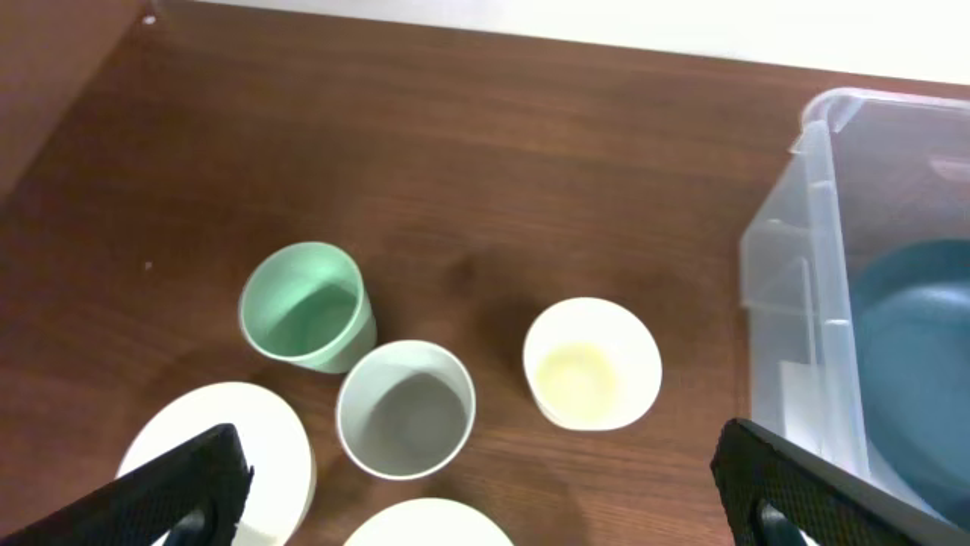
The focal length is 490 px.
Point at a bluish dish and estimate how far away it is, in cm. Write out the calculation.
Position in the image: (911, 290)
Endpoints: (910, 246), (910, 486)
Apparent size = 486 - 246 = 240 px
Real size ≈ 15.9 cm
Distance from the camera = focal length × real size / apparent size = 490 × 15.9 / 240 = 32.5 cm
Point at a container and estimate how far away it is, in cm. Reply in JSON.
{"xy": [870, 194], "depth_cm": 34.7}
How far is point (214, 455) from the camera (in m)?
0.085
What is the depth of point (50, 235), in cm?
43.8
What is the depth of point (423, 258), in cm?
41.3
